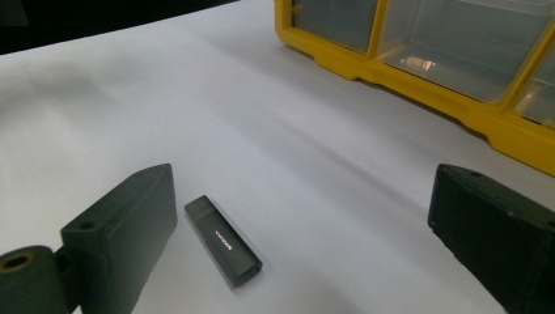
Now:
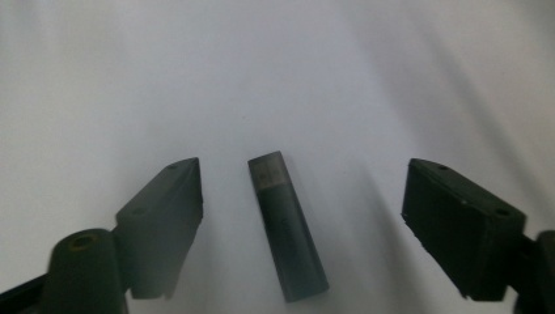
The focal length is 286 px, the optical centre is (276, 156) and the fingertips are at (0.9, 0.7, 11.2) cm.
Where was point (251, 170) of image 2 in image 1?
[187, 211]
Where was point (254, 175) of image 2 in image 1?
[190, 213]
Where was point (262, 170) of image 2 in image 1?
[195, 208]
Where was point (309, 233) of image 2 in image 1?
[239, 236]
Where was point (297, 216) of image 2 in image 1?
[228, 227]
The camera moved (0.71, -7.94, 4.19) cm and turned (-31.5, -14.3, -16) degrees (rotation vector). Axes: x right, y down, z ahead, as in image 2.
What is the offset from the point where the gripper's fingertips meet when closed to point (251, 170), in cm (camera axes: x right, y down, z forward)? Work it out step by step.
In image 1: (187, 211)
Lens distortion: small
Corrected for the turn = (187, 211) rotated by (31.5, 14.3, 16) degrees = (270, 33)
Disparity in y = 33 - 170 = -137 px
Pixels from centre = 33 - 156 = -123 px
Depth = (focal length × move down - pixels from centre × move ahead) / disparity = (286 × (-7.94) - (-123) × 4.19) / (-137) = (-2270.84 - (-515.37)) / (-137) = -1755.47 / (-137) = 12.8 cm
Right of the camera = (x - centre x) × depth / focal length = (251 - 276) × 12.8 / 286 = -1.1 cm
Down from the camera = (y - centre y) × depth / focal length = (170 - 156) × 12.8 / 286 = 0.6 cm
Offset = (right, down, depth) - fingertips = (-1.1, 0.6, 12.8) - (0.9, 0.7, 11.2) = (-2.0, -0.1, 1.6) cm
Between the fingers? maybe
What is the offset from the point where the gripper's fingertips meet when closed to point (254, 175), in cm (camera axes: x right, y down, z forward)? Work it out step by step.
In image 1: (190, 213)
Lens distortion: small
Corrected for the turn = (190, 213) rotated by (31.5, 14.3, 16) degrees = (272, 36)
Disparity in y = 36 - 175 = -139 px
Pixels from centre = 36 - 156 = -120 px
Depth = (focal length × move down - pixels from centre × move ahead) / disparity = (286 × (-7.94) - (-120) × 4.19) / (-139) = (-2270.84 - (-502.8)) / (-139) = -1768.04 / (-139) = 12.7 cm
Right of the camera = (x - centre x) × depth / focal length = (254 - 276) × 12.7 / 286 = -1.0 cm
Down from the camera = (y - centre y) × depth / focal length = (175 - 156) × 12.7 / 286 = 0.8 cm
Offset = (right, down, depth) - fingertips = (-1.0, 0.8, 12.7) - (0.9, 0.7, 11.2) = (-1.9, 0.1, 1.5) cm
Between the fingers? maybe
